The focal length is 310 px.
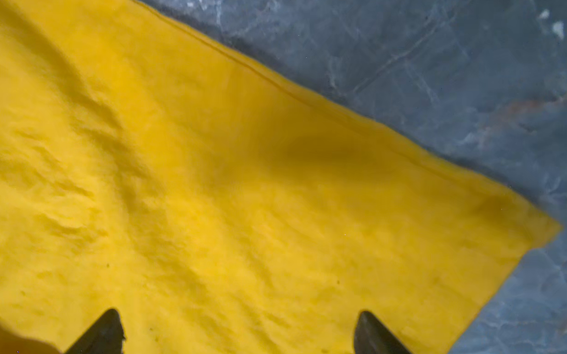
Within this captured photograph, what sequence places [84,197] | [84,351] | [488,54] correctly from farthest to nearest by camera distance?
[84,197]
[488,54]
[84,351]

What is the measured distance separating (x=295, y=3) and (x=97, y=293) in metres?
0.182

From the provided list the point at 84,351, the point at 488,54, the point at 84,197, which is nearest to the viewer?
the point at 84,351

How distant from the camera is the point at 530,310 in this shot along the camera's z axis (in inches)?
6.08

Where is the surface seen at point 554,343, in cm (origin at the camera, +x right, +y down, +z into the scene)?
(11.5, 6.5, 15.6)

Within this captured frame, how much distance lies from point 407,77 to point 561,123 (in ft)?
0.200

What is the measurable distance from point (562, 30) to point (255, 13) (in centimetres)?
12.4

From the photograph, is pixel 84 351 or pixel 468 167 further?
pixel 468 167

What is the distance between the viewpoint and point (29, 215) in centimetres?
16.9

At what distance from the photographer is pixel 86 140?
0.511 ft

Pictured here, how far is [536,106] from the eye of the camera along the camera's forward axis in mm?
138

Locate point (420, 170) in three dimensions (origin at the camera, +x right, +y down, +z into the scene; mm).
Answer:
(60, -3, 146)

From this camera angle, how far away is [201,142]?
0.152 m

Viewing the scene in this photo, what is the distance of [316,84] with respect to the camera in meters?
0.145

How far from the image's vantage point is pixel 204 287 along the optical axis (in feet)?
0.540

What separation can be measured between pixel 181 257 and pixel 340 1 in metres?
0.141

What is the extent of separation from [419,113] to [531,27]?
0.050 meters

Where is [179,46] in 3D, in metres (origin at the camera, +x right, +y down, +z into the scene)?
(-0.053, -0.062, 0.146)

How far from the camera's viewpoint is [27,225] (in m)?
0.170

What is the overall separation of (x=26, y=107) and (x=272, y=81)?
5.56 inches

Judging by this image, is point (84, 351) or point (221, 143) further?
point (221, 143)

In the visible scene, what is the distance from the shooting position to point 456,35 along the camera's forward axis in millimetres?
135
